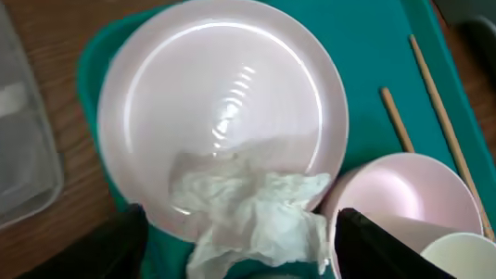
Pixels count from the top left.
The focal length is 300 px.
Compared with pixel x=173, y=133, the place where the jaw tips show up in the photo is lower.
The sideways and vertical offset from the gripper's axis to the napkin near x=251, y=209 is 0.7 cm to the right and 9.7 cm down.
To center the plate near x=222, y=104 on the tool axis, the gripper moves 1.6 cm to the left and 2.8 cm down.
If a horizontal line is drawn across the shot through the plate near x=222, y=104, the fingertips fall below it.
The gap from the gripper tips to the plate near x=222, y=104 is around 15.4 cm.
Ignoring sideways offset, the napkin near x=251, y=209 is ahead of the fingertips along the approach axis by 10.5 cm.
